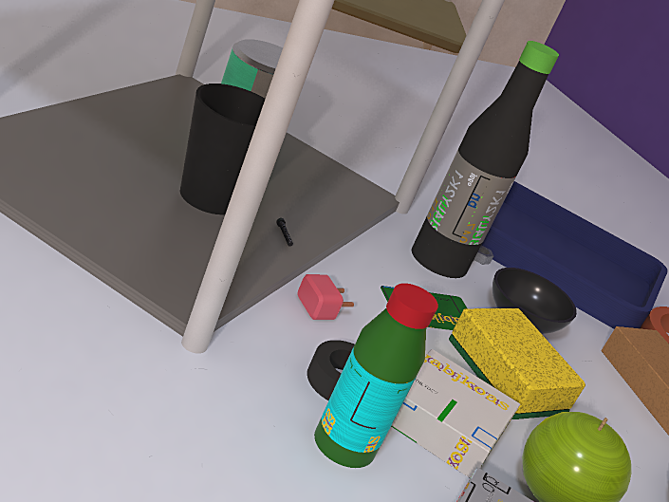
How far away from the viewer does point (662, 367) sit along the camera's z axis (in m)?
0.84

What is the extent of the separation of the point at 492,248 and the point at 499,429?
32.4 cm

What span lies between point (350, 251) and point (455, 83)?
19.7 cm

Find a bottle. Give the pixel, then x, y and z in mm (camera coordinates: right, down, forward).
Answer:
(483, 170), at (135, -73, 852)

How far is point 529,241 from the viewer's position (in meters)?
1.04

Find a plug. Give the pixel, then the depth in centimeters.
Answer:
(322, 297), 75.4 centimeters

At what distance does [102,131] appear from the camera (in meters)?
0.89

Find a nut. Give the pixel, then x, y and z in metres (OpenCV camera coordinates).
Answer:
(484, 255), at (0.152, 0.005, 0.953)

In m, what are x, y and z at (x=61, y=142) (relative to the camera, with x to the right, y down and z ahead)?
(-0.245, -0.097, 0.839)

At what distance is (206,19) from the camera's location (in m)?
1.03

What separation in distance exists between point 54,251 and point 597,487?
1.414ft

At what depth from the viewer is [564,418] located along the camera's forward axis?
658 millimetres

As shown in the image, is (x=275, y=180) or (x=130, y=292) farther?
(x=275, y=180)

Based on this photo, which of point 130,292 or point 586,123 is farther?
point 586,123

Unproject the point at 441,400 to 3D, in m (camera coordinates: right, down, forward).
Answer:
(0.078, 0.109, 0.684)

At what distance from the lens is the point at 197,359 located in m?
0.67

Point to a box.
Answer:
[660,381]

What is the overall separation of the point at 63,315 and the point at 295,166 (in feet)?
1.21

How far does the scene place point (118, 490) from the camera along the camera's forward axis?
548 millimetres

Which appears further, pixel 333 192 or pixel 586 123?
pixel 586 123

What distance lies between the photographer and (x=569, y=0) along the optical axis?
5.284 ft
